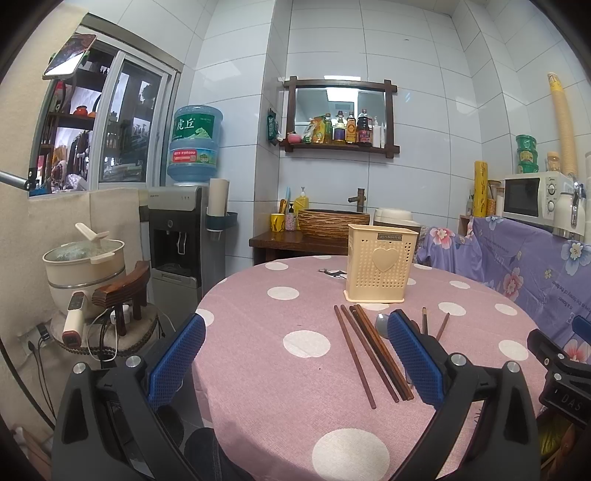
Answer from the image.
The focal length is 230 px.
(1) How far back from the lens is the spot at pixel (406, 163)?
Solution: The spot at pixel (406, 163) sits 1280 millimetres from the camera.
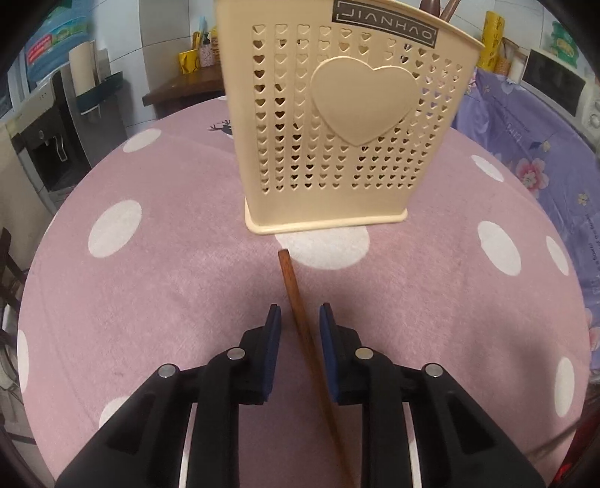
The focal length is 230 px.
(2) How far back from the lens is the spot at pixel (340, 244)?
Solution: The spot at pixel (340, 244) sits 162 millimetres from the camera.
